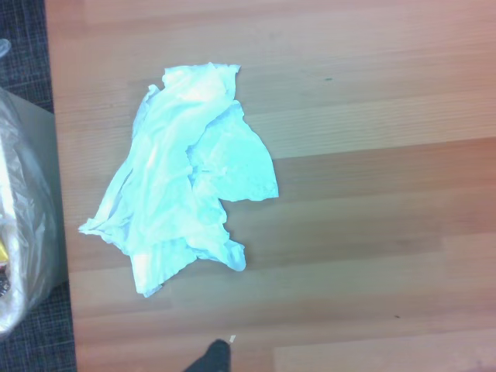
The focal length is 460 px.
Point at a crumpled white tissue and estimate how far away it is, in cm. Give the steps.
Pixel: (187, 187)
Endpoints: (140, 293), (235, 99)
Size in pixels = sqrt((235 - 140)**2 + (293 - 99)**2) = 216 px
Actual size ~ 22.9 cm
Depth = focal length * actual size / size in pixels = 460 * 22.9 / 216 = 48.8 cm
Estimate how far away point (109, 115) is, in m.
0.507
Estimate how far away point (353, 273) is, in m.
0.497
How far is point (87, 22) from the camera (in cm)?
51.4
